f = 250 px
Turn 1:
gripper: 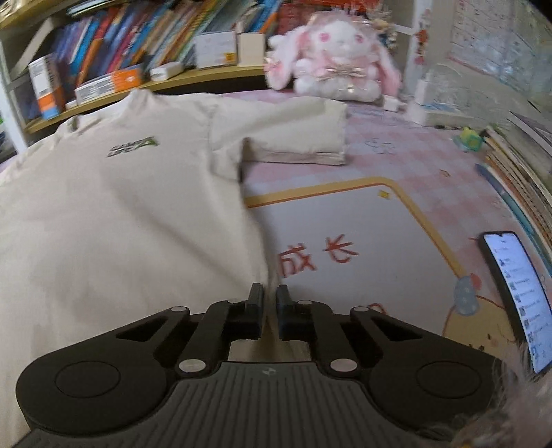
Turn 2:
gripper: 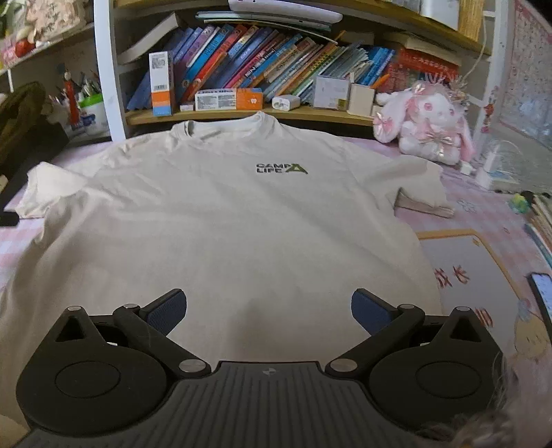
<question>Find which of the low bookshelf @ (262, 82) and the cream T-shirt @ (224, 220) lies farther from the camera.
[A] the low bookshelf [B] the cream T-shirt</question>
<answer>A</answer>
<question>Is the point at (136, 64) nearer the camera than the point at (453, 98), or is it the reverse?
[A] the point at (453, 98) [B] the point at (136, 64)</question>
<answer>A</answer>
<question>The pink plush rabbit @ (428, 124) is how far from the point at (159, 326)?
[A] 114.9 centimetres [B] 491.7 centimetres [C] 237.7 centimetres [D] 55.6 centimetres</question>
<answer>D</answer>
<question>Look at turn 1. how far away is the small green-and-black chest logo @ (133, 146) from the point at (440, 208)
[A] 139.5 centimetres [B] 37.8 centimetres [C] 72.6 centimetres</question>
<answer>B</answer>
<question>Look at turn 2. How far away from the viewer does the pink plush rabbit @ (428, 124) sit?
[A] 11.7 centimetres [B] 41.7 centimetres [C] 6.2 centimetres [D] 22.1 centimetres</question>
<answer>B</answer>
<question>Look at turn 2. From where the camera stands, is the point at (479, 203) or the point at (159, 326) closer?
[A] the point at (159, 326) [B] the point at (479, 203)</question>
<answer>A</answer>
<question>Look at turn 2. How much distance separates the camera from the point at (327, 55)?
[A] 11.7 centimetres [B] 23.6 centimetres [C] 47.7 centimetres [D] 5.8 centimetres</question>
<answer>C</answer>
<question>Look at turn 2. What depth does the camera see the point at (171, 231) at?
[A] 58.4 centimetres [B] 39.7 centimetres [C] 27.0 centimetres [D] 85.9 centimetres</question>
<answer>C</answer>
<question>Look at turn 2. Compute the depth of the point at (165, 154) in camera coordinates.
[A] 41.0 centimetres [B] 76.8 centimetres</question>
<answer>A</answer>
